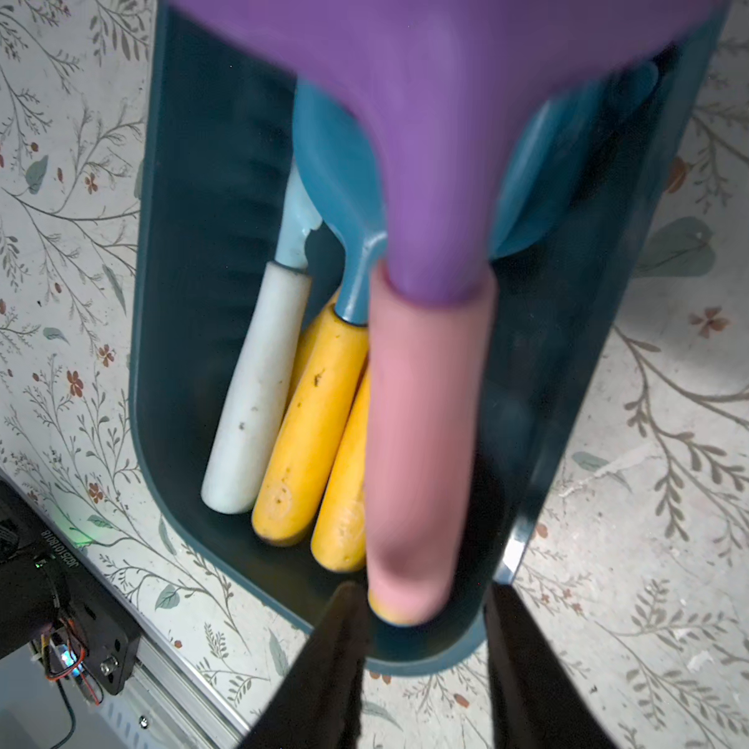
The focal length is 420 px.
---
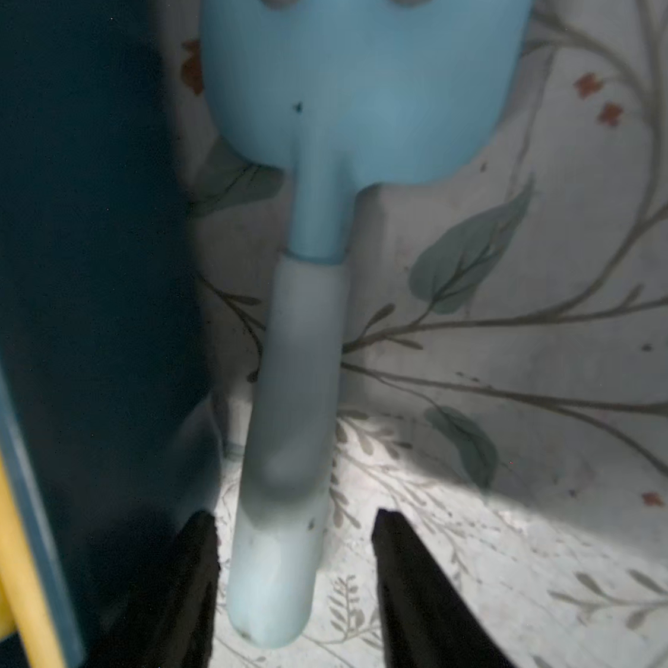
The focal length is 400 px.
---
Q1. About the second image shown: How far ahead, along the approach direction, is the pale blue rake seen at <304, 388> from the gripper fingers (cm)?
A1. 1.3 centimetres.

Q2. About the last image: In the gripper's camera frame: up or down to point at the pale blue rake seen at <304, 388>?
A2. Up.

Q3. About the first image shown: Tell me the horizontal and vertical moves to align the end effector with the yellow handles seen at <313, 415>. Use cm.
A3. 4.7 centimetres to the left / 0.1 centimetres up.

